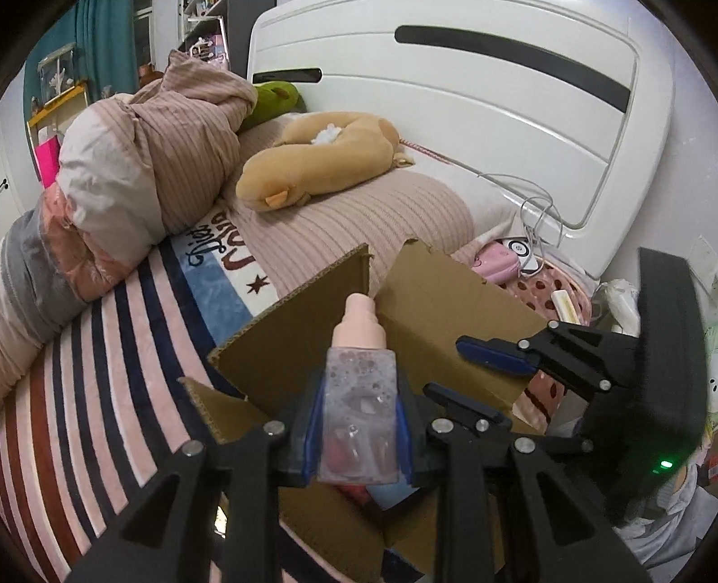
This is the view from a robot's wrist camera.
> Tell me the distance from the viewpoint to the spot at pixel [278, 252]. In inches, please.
15.6
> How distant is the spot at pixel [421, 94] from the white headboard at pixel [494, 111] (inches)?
7.1
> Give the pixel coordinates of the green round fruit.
Not visible.
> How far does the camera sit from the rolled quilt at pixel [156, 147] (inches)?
13.3
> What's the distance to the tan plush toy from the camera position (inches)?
15.6
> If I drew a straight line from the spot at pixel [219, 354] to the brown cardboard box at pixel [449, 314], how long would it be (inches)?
6.4
